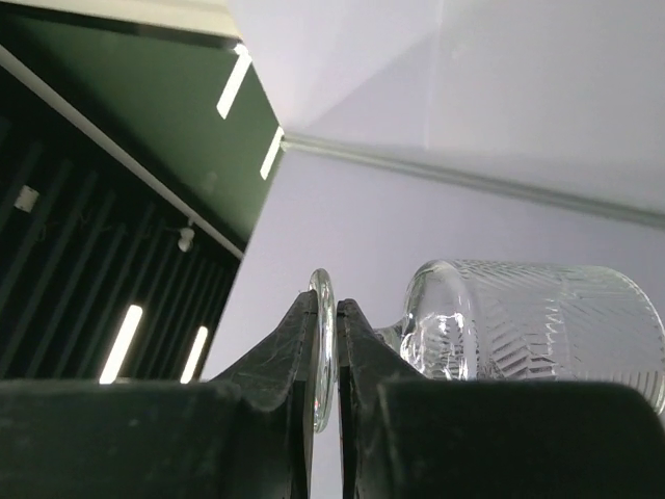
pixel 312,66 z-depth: 794 millimeters
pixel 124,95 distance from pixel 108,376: 1427 millimeters
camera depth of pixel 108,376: 2341 millimeters
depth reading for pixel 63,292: 1957 millimeters
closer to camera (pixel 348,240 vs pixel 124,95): Pixel 348,240
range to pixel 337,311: 122 millimeters
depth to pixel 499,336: 136 millimeters
